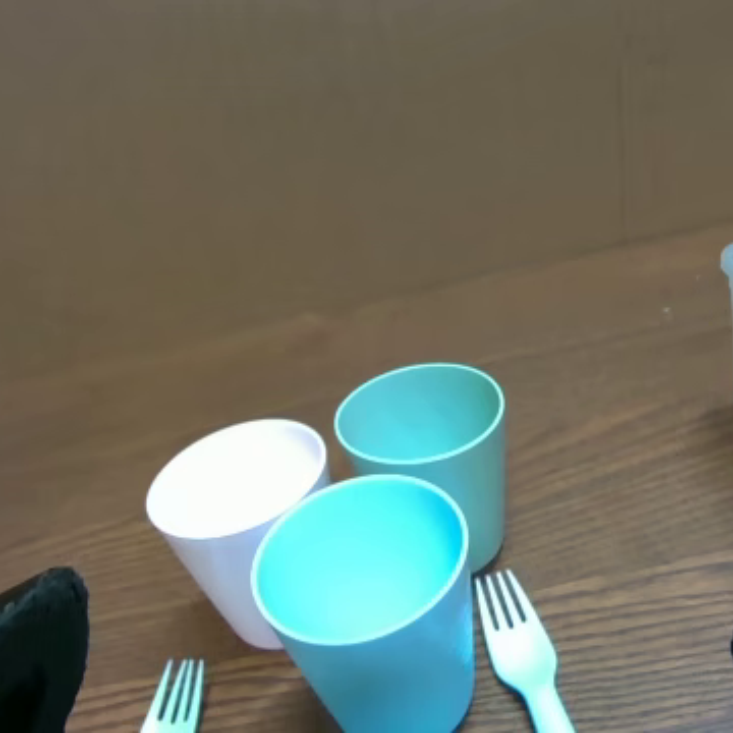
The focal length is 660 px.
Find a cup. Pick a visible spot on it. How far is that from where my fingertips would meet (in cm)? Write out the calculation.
Where the fingertips would meet: pixel (410, 603), depth: about 9.5 cm
Cup: pixel (233, 481), depth: about 30.2 cm
Forward = object depth - fingertip depth = 30.2 - 9.5 = 20.7 cm
Right of the fingertips: about -8.3 cm
Down from the fingertips: about 1.8 cm
Distance = sqrt(forward^2 + right^2 + down^2) = sqrt(20.7^2 + (-8.3)^2 + 1.8^2) = 22.4 cm
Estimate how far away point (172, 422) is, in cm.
49.4
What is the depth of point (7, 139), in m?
0.515
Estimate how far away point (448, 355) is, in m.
0.499
